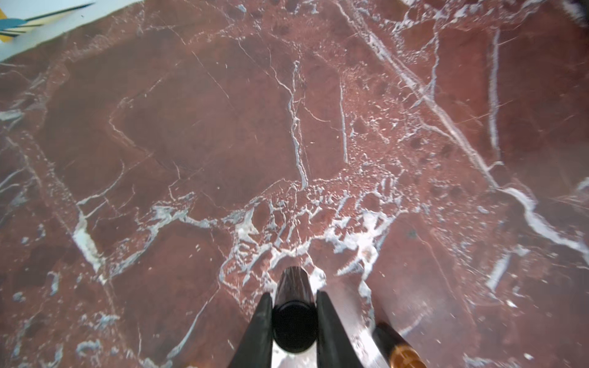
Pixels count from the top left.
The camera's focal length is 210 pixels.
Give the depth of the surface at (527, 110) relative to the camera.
approx. 19.4 centimeters
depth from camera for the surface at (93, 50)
approx. 17.4 centimeters
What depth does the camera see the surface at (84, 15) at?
approx. 18.2 centimeters
